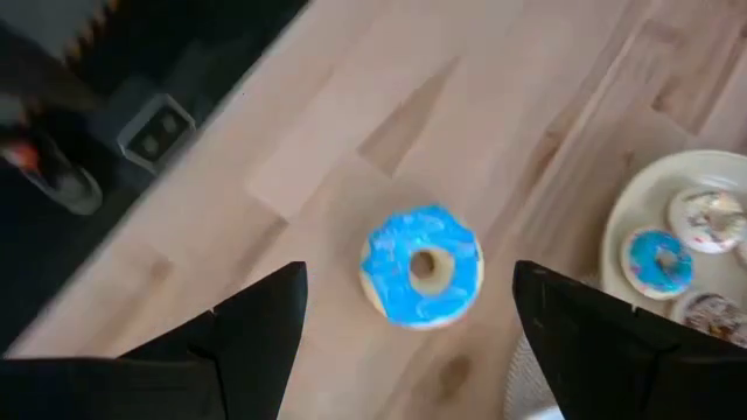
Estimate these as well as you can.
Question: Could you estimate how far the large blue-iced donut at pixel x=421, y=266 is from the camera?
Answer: 25.3 cm

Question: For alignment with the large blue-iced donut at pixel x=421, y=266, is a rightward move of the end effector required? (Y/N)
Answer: Y

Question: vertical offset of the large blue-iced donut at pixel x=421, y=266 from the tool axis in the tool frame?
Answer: 6.7 cm down

